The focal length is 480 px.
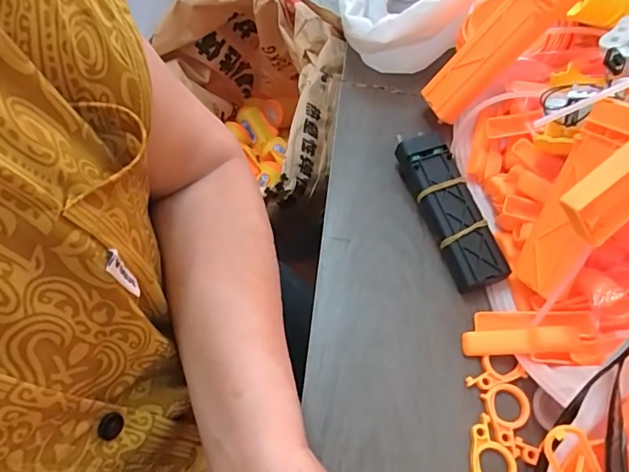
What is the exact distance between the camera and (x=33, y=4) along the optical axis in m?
0.18

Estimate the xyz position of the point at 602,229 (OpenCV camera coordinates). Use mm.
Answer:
(140, -3, 236)

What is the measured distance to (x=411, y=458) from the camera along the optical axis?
0.889 feet

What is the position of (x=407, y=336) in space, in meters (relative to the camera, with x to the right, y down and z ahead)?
(0.058, 0.062, 0.300)

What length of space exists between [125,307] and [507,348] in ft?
0.68

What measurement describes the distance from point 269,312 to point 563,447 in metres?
0.16

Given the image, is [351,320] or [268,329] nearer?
[268,329]

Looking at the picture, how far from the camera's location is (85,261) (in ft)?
0.62

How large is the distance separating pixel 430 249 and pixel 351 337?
0.08 m

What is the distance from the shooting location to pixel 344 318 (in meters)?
0.30

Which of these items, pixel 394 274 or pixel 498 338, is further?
pixel 394 274

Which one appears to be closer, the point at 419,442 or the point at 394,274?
the point at 419,442

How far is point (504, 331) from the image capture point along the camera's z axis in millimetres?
281

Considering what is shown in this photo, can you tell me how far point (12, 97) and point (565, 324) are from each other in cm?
28.8

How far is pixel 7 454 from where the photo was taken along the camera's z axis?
0.602 feet

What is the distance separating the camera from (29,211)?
17.2cm

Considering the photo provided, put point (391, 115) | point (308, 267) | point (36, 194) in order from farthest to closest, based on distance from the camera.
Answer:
1. point (308, 267)
2. point (391, 115)
3. point (36, 194)

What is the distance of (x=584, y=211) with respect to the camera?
22.2 cm

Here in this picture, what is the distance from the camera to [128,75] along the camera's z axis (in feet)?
0.74

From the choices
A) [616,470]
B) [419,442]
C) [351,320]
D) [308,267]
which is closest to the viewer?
[616,470]

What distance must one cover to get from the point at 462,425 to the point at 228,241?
6.61 inches

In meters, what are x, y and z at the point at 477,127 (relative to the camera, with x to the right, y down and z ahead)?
(0.114, -0.076, 0.336)

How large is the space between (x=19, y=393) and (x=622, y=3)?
1.234 feet
